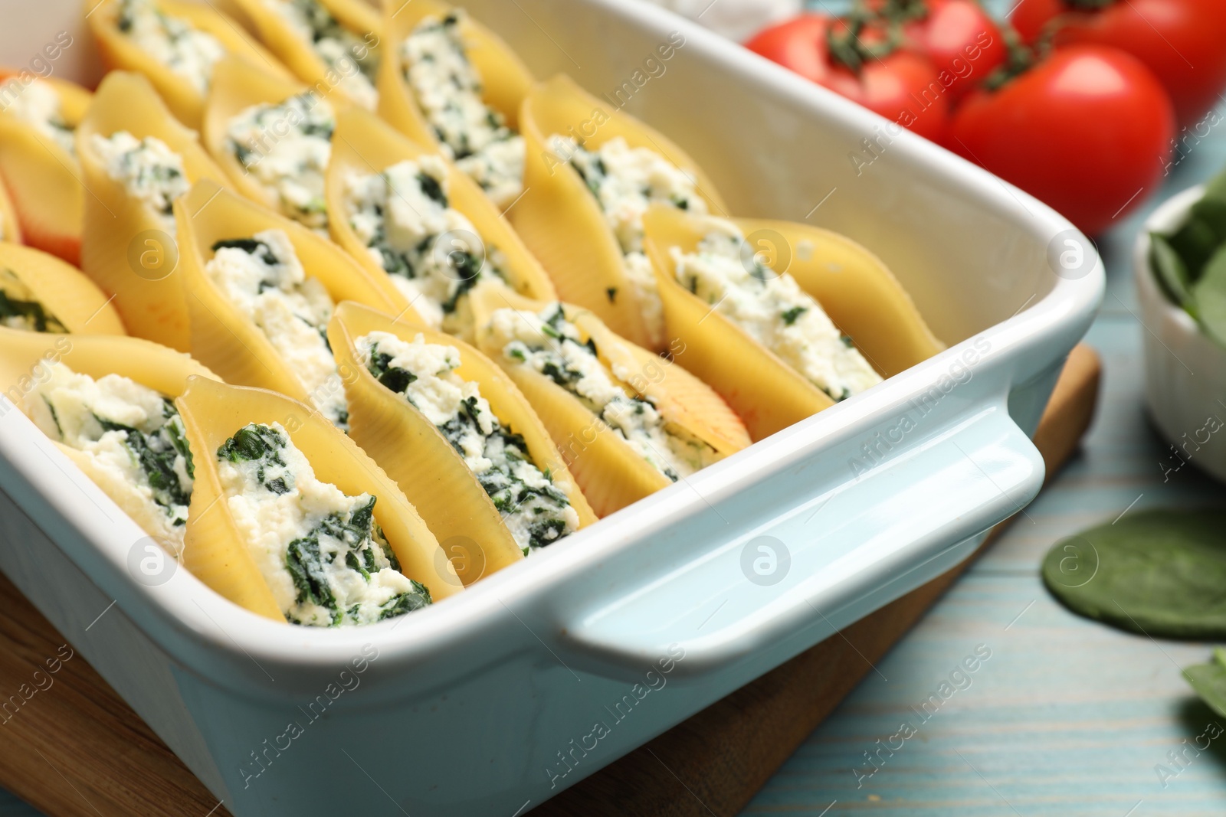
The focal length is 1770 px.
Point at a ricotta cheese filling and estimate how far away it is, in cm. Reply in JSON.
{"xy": [596, 387], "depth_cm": 33.7}
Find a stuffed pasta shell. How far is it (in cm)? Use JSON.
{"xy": [780, 315], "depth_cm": 35.3}
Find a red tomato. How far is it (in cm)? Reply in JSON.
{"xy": [1074, 134], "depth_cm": 47.9}
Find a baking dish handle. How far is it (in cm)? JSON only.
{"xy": [819, 550], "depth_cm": 28.2}
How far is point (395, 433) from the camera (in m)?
0.312
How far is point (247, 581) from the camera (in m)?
0.279
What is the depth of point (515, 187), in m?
0.399
